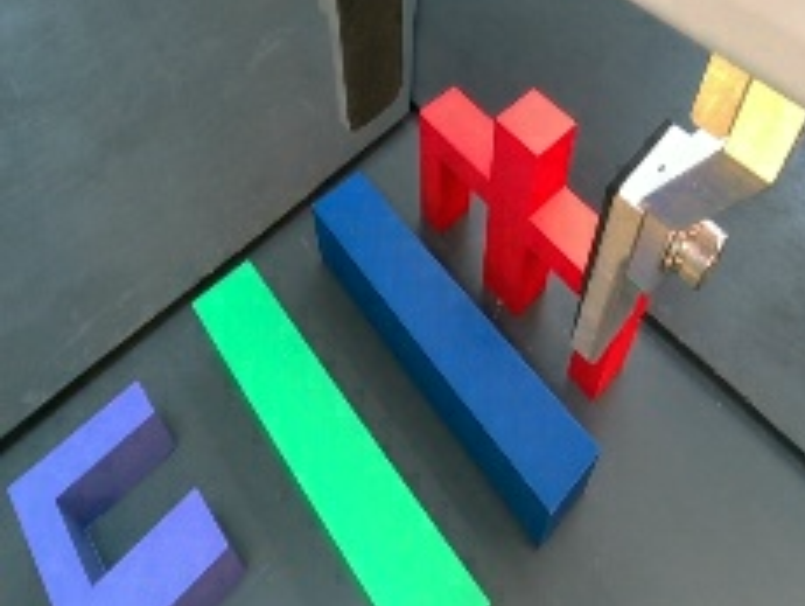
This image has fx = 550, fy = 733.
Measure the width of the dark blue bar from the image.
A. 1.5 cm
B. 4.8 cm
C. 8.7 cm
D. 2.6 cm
B
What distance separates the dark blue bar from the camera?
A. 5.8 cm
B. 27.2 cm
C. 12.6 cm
B
